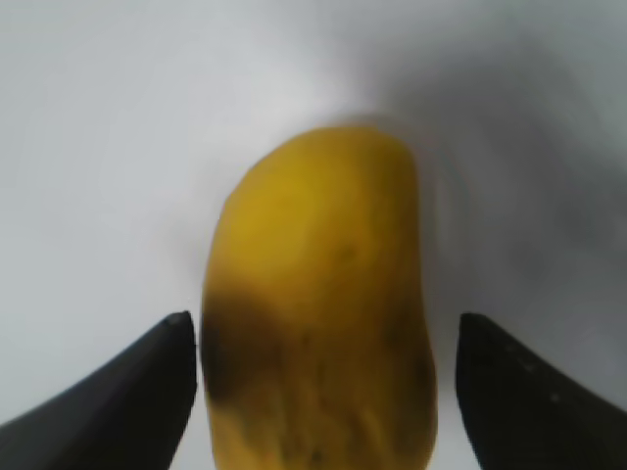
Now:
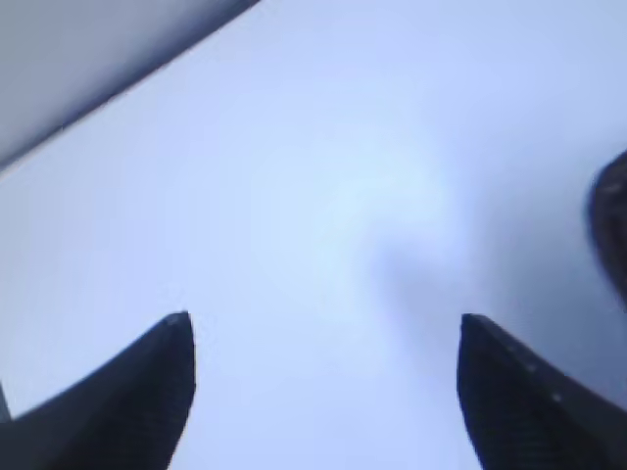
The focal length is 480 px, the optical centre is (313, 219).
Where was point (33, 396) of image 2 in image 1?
out of view
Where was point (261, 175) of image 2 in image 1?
out of view
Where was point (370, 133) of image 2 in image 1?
out of view
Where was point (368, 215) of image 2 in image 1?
out of view
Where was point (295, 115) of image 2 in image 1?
out of view
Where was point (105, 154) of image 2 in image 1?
out of view
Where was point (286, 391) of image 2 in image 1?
[73, 270]
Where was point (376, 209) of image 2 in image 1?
out of view
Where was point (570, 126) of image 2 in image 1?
out of view
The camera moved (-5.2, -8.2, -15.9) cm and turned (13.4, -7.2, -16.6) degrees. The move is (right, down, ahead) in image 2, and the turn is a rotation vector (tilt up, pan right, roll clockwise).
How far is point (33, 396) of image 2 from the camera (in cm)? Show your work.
Match in image 1: out of view, so can't triangulate
Depth ≈ 39.6 cm
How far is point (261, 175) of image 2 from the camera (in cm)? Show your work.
Match in image 1: out of view, so can't triangulate
Depth ≈ 34.4 cm
